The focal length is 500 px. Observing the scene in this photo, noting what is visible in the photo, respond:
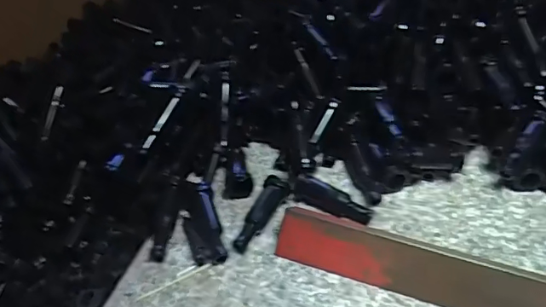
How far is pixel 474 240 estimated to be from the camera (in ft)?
1.264

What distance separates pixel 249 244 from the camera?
384mm

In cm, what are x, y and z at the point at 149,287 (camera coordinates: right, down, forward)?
(-8.9, 9.6, 35.9)

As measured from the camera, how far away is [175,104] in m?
0.437

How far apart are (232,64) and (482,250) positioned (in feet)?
0.869

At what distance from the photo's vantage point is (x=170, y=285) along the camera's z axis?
14.17 inches

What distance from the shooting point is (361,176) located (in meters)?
0.418

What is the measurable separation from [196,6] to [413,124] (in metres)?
0.346

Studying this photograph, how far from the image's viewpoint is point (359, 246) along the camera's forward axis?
0.364 meters

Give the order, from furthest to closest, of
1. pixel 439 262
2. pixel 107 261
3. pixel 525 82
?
pixel 525 82 → pixel 107 261 → pixel 439 262

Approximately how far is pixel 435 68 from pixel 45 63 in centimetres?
39.6

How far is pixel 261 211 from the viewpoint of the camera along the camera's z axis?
393mm

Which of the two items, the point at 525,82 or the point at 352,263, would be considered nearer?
the point at 352,263

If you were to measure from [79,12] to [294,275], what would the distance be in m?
0.491

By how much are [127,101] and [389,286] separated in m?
0.266

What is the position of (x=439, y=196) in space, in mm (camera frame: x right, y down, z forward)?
(139, 36, 418)

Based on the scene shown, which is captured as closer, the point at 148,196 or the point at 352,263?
the point at 352,263

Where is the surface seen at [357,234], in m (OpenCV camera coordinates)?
(0.062, 0.059, 0.365)

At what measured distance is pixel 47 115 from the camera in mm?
446

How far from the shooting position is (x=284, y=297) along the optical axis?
351mm

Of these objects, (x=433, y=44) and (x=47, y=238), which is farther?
(x=433, y=44)

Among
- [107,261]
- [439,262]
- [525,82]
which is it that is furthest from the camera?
[525,82]

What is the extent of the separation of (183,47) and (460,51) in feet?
0.914
